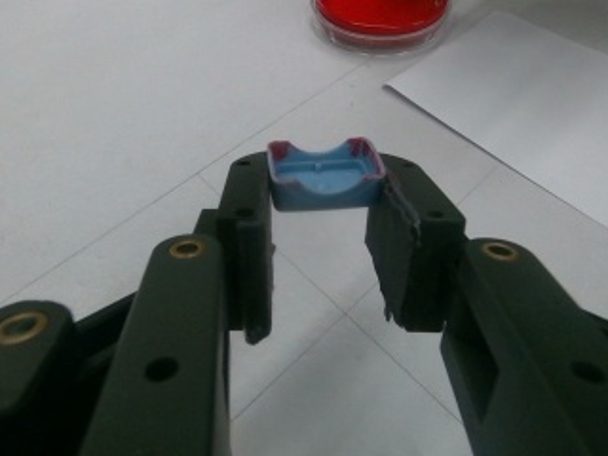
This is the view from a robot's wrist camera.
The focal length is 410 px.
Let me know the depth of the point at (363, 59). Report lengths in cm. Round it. 23cm
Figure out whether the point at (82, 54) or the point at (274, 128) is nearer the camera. the point at (274, 128)
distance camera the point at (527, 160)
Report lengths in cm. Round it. 19cm
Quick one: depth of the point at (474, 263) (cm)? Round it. 7cm
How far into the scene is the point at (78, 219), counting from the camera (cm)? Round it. 17cm
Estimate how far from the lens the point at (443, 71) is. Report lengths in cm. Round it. 22cm
